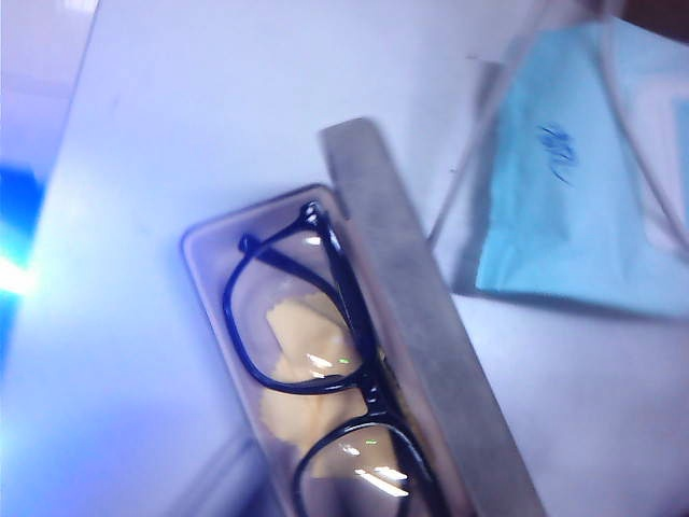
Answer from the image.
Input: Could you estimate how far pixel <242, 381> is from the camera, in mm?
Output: 200mm.
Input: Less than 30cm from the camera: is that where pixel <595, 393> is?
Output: Yes.
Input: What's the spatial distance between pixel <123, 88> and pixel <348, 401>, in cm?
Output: 16.4cm.
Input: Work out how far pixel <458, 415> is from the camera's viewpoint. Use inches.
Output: 5.0in.
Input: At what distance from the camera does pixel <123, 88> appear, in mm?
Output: 214mm.
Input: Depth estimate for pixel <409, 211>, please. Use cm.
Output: 13.3cm.
